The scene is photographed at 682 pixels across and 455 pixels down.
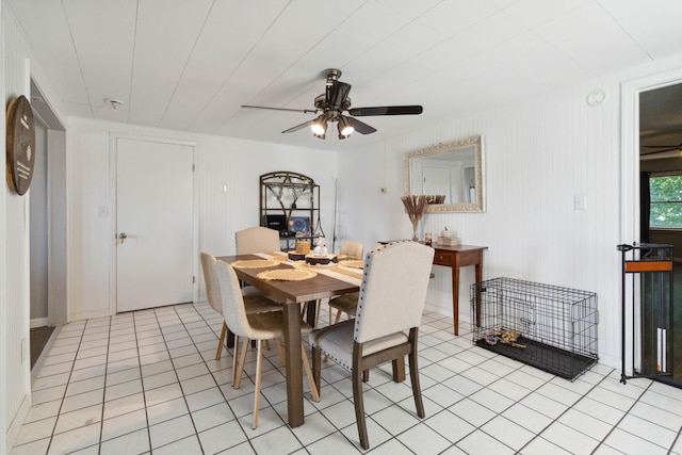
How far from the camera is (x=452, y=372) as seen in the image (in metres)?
2.38

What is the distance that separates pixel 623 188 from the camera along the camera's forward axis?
7.84 ft

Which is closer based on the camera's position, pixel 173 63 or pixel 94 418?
pixel 94 418

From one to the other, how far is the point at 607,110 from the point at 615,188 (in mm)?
585

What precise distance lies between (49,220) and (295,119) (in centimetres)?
266

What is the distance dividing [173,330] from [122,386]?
41.3 inches

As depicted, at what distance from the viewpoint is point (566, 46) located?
6.76 feet

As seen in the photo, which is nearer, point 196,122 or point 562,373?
point 562,373

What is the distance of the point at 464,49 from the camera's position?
6.86 ft

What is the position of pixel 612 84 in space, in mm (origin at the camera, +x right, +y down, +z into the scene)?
(1995, -1050, 2455)

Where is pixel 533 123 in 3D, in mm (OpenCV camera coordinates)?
(1677, -911, 2910)

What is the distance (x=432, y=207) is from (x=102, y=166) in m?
3.72

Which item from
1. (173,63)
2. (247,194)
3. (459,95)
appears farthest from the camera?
(247,194)

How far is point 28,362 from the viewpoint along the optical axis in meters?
2.01

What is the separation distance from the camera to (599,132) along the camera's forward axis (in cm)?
252

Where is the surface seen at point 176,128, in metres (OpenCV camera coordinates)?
(-1.97, -1.19, 4.00)

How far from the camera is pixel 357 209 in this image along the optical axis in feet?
16.4

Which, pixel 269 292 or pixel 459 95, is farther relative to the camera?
pixel 459 95

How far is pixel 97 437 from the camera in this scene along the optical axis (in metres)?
1.70

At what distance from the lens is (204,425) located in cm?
179

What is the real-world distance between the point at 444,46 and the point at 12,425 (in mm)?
3151

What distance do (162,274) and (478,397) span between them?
3.66 meters

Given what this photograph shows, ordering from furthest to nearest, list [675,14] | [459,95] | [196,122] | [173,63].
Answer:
1. [196,122]
2. [459,95]
3. [173,63]
4. [675,14]
